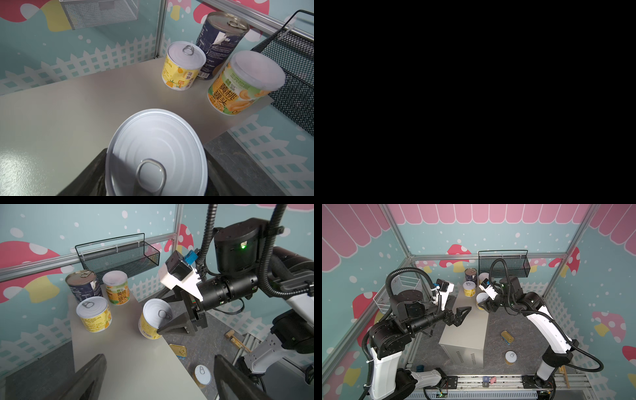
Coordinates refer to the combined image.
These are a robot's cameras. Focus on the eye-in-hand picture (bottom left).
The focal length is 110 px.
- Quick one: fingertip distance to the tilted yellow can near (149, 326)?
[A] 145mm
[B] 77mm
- A
